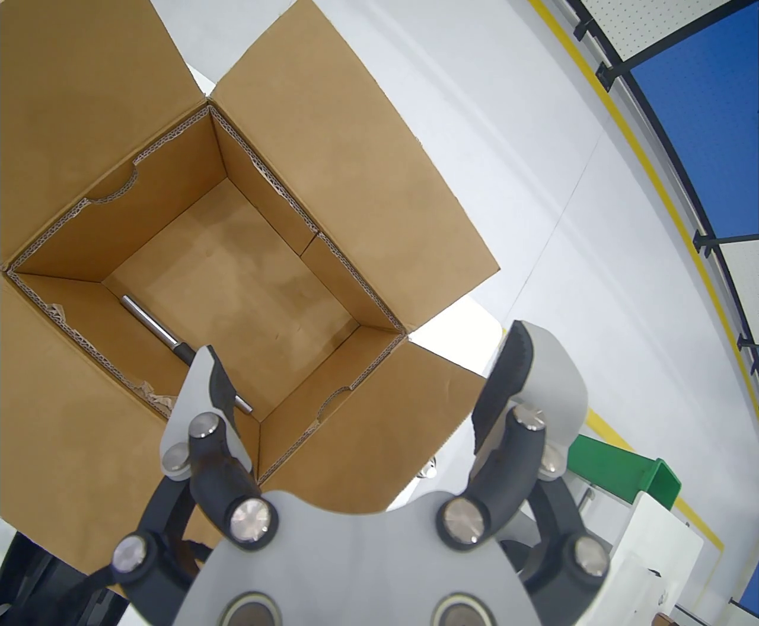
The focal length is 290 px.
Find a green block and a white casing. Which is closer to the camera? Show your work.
Green block: at (628, 475), depth: about 122.6 cm
White casing: at (658, 545), depth: about 95.4 cm
Compare the depths: 95.4 < 122.6
Answer: white casing
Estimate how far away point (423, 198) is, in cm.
27.2
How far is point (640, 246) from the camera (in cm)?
170.0
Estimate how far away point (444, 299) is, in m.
0.311
